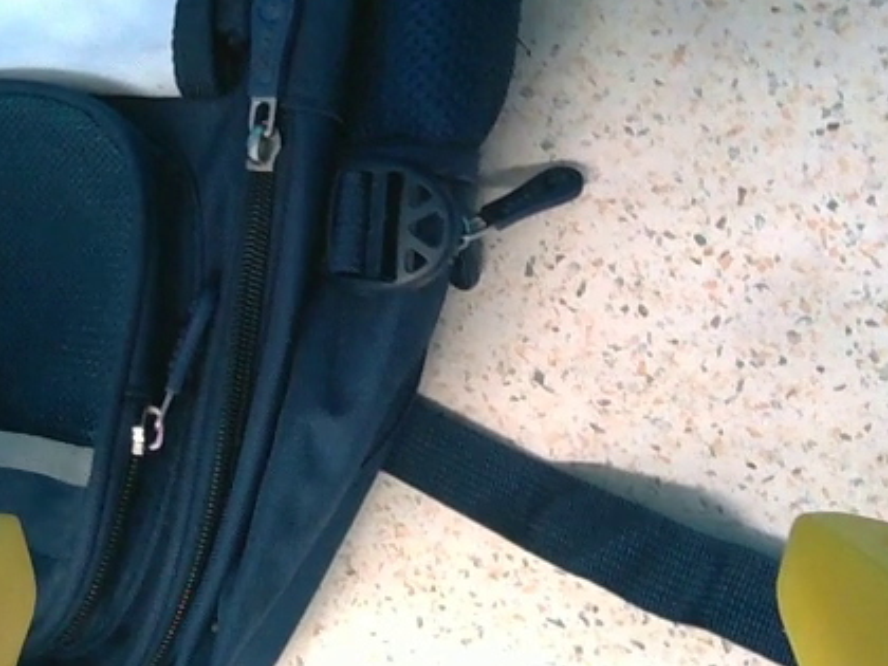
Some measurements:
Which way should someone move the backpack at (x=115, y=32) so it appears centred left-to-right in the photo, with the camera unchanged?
Right.

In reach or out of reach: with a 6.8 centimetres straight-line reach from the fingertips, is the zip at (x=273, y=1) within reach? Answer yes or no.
No.

